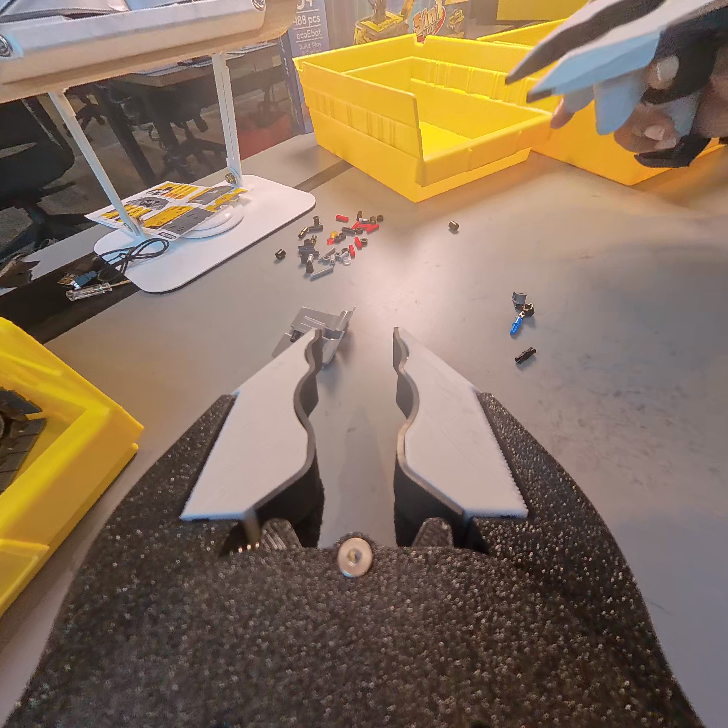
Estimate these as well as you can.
Prompt: Does the surface at [670, 639] lie farther from the camera than the surface at [360, 376]?
Response: nope

Prompt: Range to the surface at [68, 374]? (in centimetres) No need to be exact. Number only.
Response: 14

Prompt: Depth estimate for the surface at [273, 94], please. (in centimetres) No need to be exact. Number only.
Response: 172

Prompt: How far is the surface at [68, 374] to the surface at [670, 639]? (in centimetres) No need to be exact. Number only.
Response: 28

Prompt: I'd like the distance from the camera to the surface at [416, 473]. (in centimetres) No need to be exact. Number only.
Response: 7

Prompt: farther from camera: the surface at [9, 254] or the surface at [383, 462]?
Response: surface at [9, 254]

Prompt: So how far is the surface at [9, 254] from the surface at [360, 376]? (in centimetres) No need to be exact. Number only.
Response: 231

